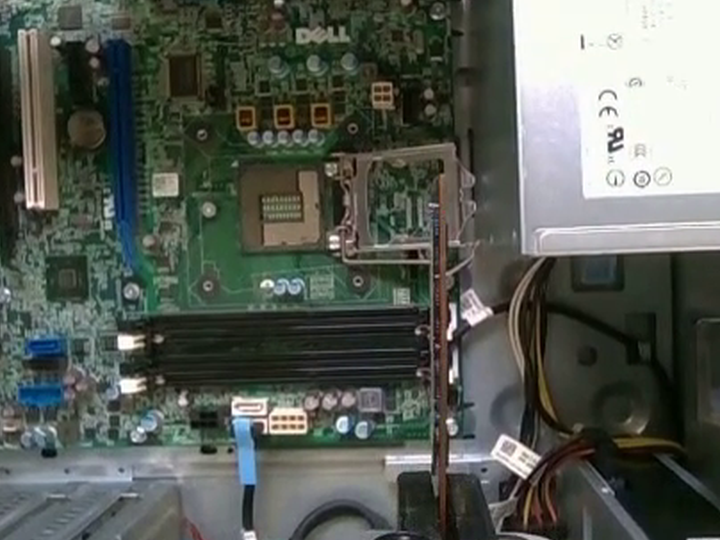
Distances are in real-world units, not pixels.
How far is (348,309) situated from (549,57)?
178mm

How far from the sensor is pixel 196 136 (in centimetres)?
35.3

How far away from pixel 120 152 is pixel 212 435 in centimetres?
14.7

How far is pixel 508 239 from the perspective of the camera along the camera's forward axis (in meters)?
0.228

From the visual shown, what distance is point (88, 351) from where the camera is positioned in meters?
0.360

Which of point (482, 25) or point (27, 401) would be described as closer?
point (482, 25)

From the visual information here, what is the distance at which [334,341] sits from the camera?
345mm

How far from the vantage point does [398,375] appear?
1.126 ft

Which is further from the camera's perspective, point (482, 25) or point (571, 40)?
point (482, 25)

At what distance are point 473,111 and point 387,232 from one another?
0.074 meters

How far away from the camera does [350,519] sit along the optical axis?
36.7 cm

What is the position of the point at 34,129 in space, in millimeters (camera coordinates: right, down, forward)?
(-157, -68, 347)

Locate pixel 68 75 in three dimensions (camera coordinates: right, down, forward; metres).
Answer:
(-0.143, -0.095, 0.351)

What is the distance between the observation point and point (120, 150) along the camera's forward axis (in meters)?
0.347

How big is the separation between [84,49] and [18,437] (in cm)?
19.8

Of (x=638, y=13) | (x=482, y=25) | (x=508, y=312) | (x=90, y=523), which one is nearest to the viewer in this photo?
(x=638, y=13)

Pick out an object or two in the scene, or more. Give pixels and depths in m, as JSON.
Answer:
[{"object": "power supply", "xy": [647, 38], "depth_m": 0.198}, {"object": "bare motherboard", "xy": [177, 227], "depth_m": 0.355}]

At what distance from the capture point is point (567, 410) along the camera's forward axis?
35.1 centimetres
